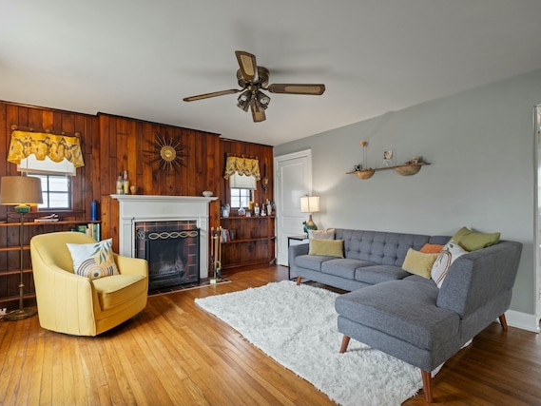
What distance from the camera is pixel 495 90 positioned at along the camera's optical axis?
308cm

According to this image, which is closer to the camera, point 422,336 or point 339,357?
point 422,336

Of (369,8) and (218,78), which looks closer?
(369,8)

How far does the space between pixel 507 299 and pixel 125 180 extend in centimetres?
471

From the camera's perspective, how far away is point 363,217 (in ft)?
14.5

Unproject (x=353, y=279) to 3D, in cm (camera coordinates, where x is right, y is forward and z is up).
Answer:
(101, 348, -93)

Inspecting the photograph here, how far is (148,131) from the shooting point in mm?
4390

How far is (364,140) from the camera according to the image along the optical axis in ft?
14.4

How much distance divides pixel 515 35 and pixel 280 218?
439cm

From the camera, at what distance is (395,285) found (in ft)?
8.32

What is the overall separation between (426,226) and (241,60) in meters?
3.08

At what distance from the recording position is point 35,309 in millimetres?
3353

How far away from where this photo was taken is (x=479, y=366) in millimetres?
2164

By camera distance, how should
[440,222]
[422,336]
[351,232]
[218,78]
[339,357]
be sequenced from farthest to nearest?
[351,232] → [440,222] → [218,78] → [339,357] → [422,336]

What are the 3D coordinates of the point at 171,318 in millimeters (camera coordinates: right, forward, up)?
(-1086, 3110, -1263)

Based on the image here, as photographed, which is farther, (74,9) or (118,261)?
(118,261)

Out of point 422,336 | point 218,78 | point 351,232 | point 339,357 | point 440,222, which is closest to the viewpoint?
point 422,336

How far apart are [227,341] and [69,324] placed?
4.80ft

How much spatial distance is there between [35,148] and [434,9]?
176 inches

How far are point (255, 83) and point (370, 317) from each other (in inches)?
85.4

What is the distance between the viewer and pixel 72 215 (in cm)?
387

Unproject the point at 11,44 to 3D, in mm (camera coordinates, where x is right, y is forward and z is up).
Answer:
(-2081, 2267, 1278)

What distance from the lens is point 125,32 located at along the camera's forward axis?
214 centimetres
